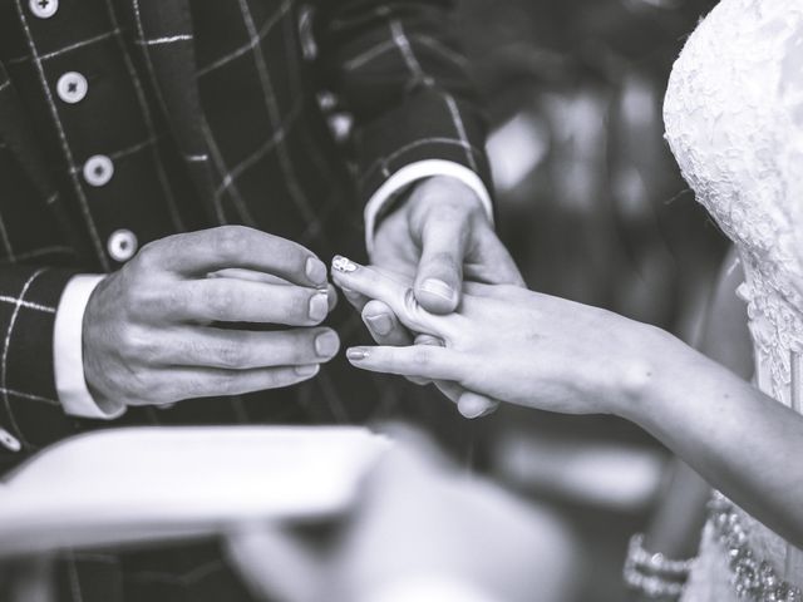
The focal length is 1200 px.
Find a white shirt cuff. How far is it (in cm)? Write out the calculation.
Position in the image: (75, 353)
Endpoints: (70, 279), (82, 417)
Apparent size = √((82 − 70)² + (417 − 279)²) = 139 px
Actual size ≈ 7.4 cm
Distance from the camera = focal length × actual size / apparent size = 1200 × 7.4 / 139 = 63.9 cm
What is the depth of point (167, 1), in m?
0.652
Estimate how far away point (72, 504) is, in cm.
76.5
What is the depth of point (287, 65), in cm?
75.0
